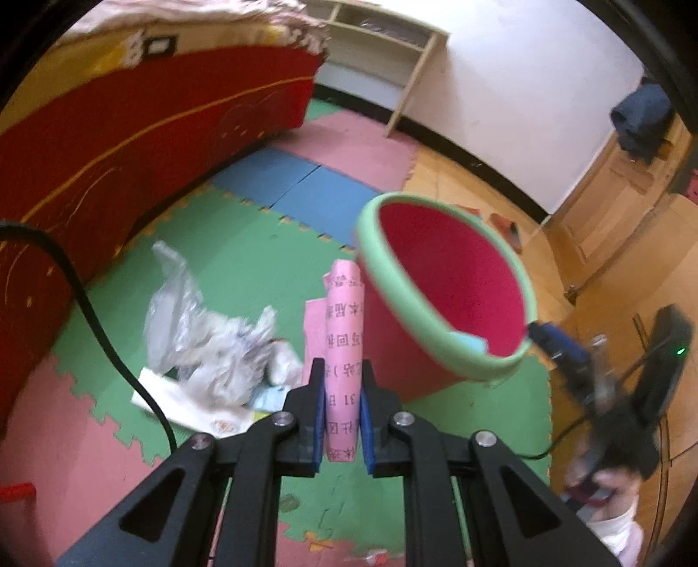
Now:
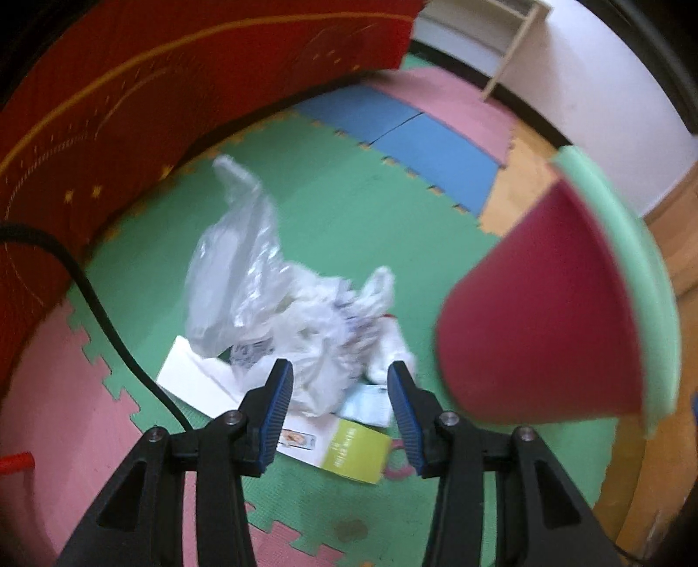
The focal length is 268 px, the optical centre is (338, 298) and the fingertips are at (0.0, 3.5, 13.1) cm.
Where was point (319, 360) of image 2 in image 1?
[230, 369]
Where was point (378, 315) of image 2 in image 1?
[268, 339]
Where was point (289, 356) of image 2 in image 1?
[211, 368]
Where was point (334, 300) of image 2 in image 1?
[237, 332]
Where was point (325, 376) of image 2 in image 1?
[235, 379]
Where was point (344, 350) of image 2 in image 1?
[246, 362]
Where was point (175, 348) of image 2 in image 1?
[142, 376]
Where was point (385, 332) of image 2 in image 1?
[278, 350]
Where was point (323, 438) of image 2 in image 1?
[245, 424]
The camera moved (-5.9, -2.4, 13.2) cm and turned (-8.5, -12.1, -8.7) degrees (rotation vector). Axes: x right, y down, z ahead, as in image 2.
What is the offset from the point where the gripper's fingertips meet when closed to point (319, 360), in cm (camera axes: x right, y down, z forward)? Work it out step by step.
In image 1: (230, 369)
Lens distortion: too large to triangulate
Depth by eye ≈ 20.1 cm
Right of the camera = (x - centre x) · depth / focal length = (319 - 338) · 20.1 / 268 = -1.4 cm
Down from the camera = (y - centre y) · depth / focal length = (360 - 298) · 20.1 / 268 = 4.7 cm
From the fingertips = (right, down, depth) - fingertips = (-1.4, 4.7, 20.1) - (0.0, 3.5, 13.1) = (-1.4, 1.2, 7.0) cm
If I closed now, would that point be between the fingertips? no
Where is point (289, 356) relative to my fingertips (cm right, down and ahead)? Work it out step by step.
In image 1: (211, 368)
Lens distortion: too large to triangulate
Depth by eye ≈ 19.1 cm
Right of the camera = (x - centre x) · depth / focal length = (289 - 338) · 19.1 / 268 = -3.5 cm
Down from the camera = (y - centre y) · depth / focal length = (356 - 298) · 19.1 / 268 = 4.1 cm
From the fingertips = (right, down, depth) - fingertips = (-3.5, 4.1, 19.1) - (0.0, 3.5, 13.1) = (-3.5, 0.6, 6.0) cm
If I closed now, would that point be between the fingertips? no
